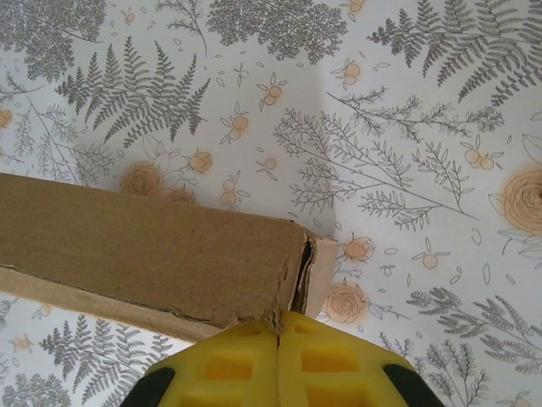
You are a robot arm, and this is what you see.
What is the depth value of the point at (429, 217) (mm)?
About 226 millimeters.
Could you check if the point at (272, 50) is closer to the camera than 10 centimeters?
No.
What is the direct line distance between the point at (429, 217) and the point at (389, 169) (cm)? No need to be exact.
About 4 centimeters.
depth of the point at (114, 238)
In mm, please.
About 102 millimeters.
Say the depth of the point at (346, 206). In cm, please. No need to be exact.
About 24 centimeters.
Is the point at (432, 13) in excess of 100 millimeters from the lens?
Yes.
